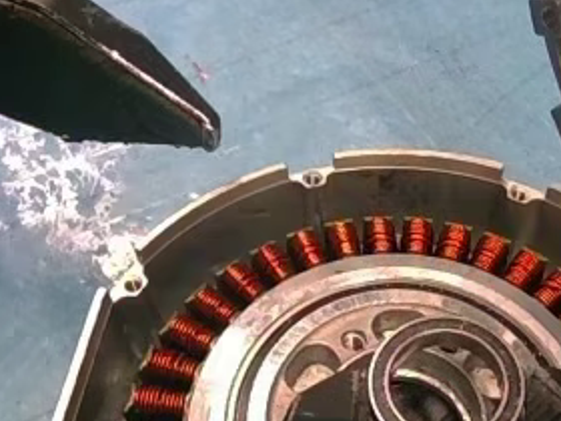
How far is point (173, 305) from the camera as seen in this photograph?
0.427 ft

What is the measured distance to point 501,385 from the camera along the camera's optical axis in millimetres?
103

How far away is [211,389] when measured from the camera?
12.0cm

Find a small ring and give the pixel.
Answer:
[451,367]

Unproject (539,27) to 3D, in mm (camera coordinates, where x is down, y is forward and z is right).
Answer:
(-27, 118, 39)

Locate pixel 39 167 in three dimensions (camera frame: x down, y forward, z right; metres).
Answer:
(-0.009, 0.187, -0.054)

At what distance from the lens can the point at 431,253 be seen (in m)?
0.130

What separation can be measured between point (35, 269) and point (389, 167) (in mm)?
81

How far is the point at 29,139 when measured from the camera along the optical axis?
0.193 meters

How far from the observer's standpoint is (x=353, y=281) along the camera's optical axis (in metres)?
0.126

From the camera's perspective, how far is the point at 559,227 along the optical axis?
0.414 feet

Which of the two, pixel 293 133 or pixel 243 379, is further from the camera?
pixel 293 133

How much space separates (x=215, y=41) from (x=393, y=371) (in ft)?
0.411

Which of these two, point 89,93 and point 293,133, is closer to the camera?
point 89,93

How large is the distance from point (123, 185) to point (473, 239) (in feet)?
0.277

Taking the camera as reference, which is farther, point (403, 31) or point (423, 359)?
point (403, 31)

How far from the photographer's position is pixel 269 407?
118 millimetres

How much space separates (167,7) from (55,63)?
0.323ft
